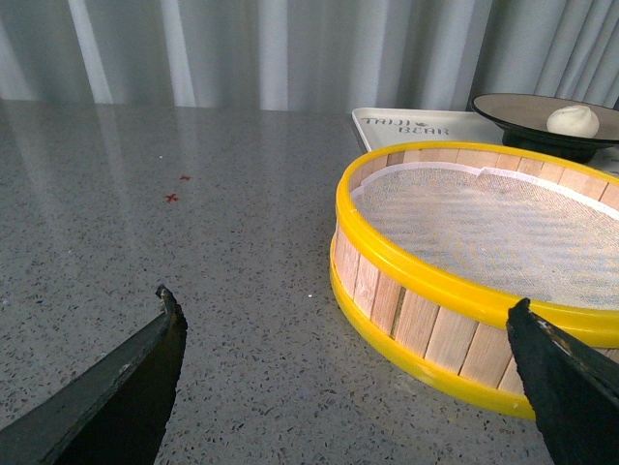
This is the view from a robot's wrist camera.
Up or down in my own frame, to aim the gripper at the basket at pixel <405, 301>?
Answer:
down
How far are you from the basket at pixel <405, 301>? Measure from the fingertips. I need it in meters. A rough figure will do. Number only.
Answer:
0.10
